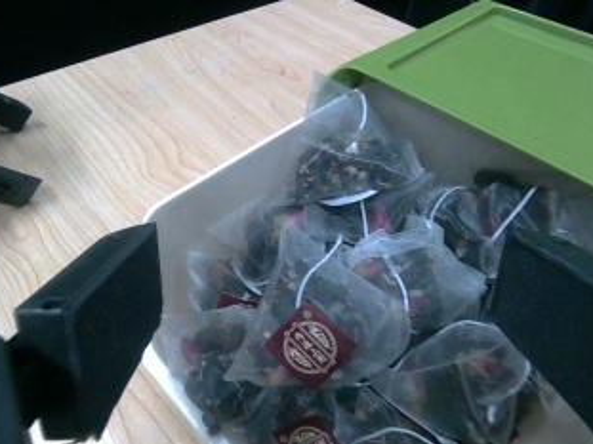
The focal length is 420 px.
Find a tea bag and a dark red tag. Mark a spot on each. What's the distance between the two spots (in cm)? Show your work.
Tea bag: pixel (456, 382), depth: about 12.6 cm
Dark red tag: pixel (309, 345), depth: about 12.0 cm
Gap across the image: about 4.7 cm
Depth gap = 12.6 - 12.0 = 0.6 cm
Distance = sqrt(gap across the image^2 + depth gap^2) = sqrt(4.7^2 + 0.6^2) = 4.7 cm
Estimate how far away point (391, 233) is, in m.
0.17
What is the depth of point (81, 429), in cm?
6.5
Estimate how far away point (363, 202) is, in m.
0.17
